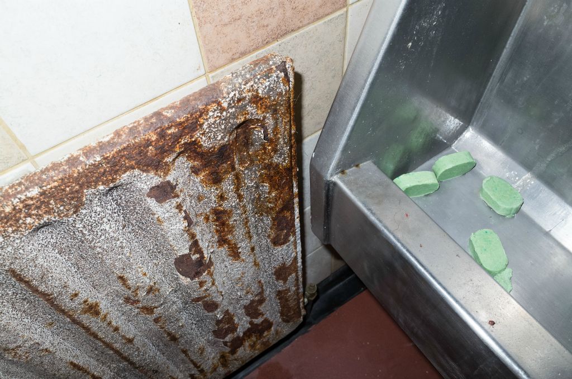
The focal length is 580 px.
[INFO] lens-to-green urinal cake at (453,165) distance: 92.9cm
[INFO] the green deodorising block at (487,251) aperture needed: 4.5cm
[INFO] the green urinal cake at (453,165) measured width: 3.8cm
